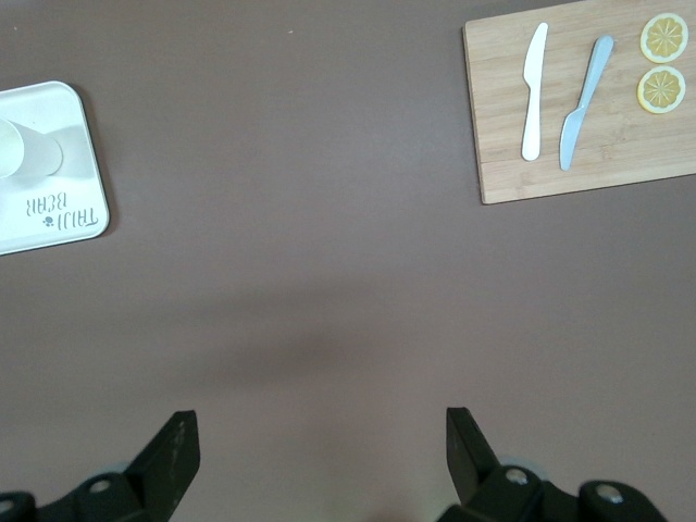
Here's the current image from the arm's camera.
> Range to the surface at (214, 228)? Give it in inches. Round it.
Close to 24 in.
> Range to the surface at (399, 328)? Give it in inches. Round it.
Close to 24 in.
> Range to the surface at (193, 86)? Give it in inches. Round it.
Close to 23 in.
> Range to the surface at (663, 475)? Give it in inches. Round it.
Close to 25 in.
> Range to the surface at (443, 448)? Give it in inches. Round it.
Close to 25 in.
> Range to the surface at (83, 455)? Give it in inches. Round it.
Close to 26 in.
